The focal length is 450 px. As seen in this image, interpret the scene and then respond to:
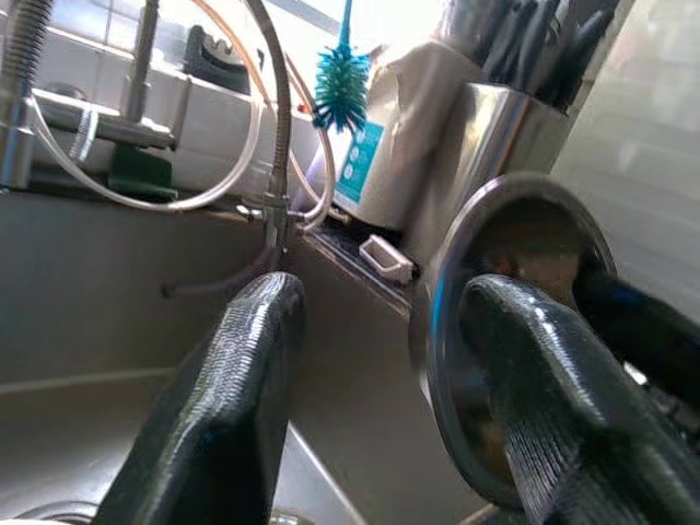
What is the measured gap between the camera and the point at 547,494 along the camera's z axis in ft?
0.21

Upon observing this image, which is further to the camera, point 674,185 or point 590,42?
point 674,185

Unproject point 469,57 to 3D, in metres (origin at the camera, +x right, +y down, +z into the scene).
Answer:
(0.146, -0.252, 0.540)

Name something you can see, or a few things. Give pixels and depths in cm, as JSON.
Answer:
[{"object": "bowl", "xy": [514, 252], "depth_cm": 19.4}]

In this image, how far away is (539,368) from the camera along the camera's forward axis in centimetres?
6.7

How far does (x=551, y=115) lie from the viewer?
1.634 ft

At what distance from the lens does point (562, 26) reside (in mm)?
468

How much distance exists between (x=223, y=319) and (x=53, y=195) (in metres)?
0.42

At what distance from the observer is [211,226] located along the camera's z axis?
50.8cm

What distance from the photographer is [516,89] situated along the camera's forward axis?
49.5 centimetres

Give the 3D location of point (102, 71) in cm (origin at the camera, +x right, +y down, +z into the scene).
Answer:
(-25.0, -18.7, 43.1)

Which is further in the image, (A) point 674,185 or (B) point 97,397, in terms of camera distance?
(A) point 674,185

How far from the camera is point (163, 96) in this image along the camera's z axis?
460 mm

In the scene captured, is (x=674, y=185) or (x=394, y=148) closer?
(x=394, y=148)

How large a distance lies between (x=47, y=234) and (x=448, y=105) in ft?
1.52

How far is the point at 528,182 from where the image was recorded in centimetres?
16.8

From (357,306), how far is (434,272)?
346 mm

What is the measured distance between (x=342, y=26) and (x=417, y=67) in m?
0.11
